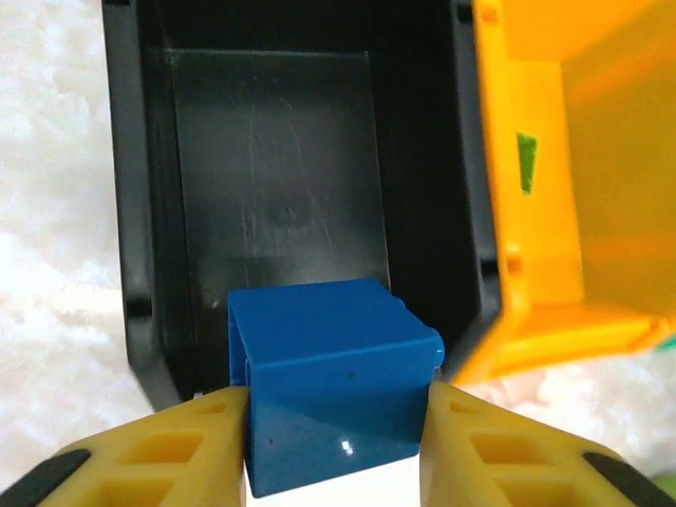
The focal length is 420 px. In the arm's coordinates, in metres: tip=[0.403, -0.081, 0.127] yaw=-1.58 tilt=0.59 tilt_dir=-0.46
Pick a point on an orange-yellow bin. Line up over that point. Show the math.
Orange-yellow bin: pixel (578, 73)
Where the gripper would land: (334, 408)
Gap right in the image ≈ 0.169 m
Gap up in the image ≈ 0.149 m
Image right, in the arm's axes = (cos(yaw), sin(yaw)) = (cos(-1.58), sin(-1.58)) = (-0.009, -1.000)
Image up, in the arm's axes = (-sin(yaw), cos(yaw)) = (1.000, -0.009)
Move = gap right × image right + gap up × image up = 0.169 × (-0.009, -1.000) + 0.149 × (1.000, -0.009) = (0.147, -0.170) m
Goal = tip + move = (0.403, -0.081) + (0.147, -0.170) = (0.550, -0.251) m
Distance to move = √(0.147² + (-0.170)²) = 0.225 m
Already lined up (within 0.02 m)? 0.225 ≥ 0.02, so no
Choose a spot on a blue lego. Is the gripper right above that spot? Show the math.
Blue lego: pixel (336, 363)
Where the gripper would land: (334, 408)
Gap right in the image ≈ -0.004 m
Gap up in the image ≈ 0.014 m
Image right, in the arm's axes = (cos(yaw), sin(yaw)) = (cos(-1.58), sin(-1.58)) = (-0.009, -1.000)
Image up, in the arm's axes = (-sin(yaw), cos(yaw)) = (1.000, -0.009)
Move = gap right × image right + gap up × image up = -0.004 × (-0.009, -1.000) + 0.014 × (1.000, -0.009) = (0.014, 0.004) m
Goal = tip + move = (0.403, -0.081) + (0.014, 0.004) = (0.417, -0.077) m
Distance to move = √(0.014² + 0.004²) = 0.015 m
Lined up (within 0.02 m)? 0.015 < 0.02, so yes
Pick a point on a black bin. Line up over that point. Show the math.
Black bin: pixel (299, 142)
Where the gripper would land: (334, 408)
Gap right in the image ≈ 0.013 m (as if seen from straight overhead; perspective puts the point's pixel left of the landing spot)
Gap up in the image ≈ 0.099 m
Image right, in the arm's axes = (cos(yaw), sin(yaw)) = (cos(-1.58), sin(-1.58)) = (-0.009, -1.000)
Image up, in the arm's axes = (-sin(yaw), cos(yaw)) = (1.000, -0.009)
Move = gap right × image right + gap up × image up = 0.013 × (-0.009, -1.000) + 0.099 × (1.000, -0.009) = (0.099, -0.014) m
Goal = tip + move = (0.403, -0.081) + (0.099, -0.014) = (0.502, -0.095) m
Distance to move = √(0.099² + (-0.014)²) = 0.100 m
Already lined up (within 0.02 m)? 0.100 ≥ 0.02, so no
